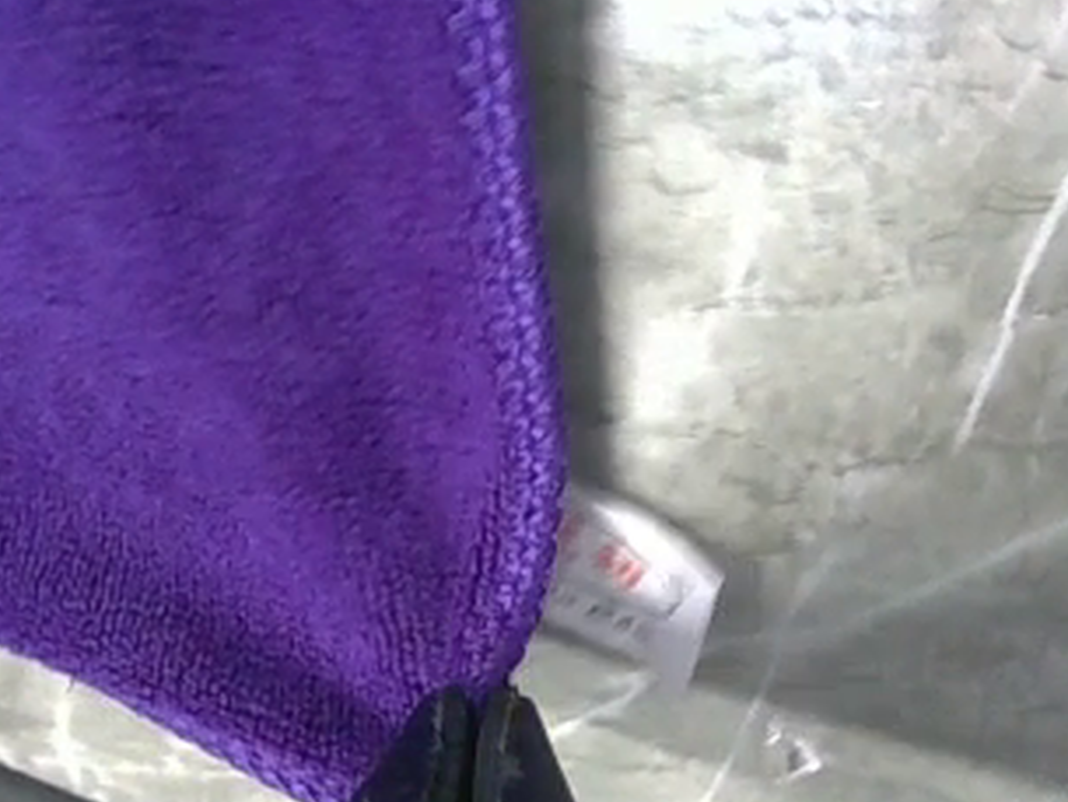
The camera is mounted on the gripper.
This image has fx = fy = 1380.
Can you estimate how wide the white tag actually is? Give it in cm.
1.8 centimeters.
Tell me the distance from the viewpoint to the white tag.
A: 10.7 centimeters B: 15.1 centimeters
B
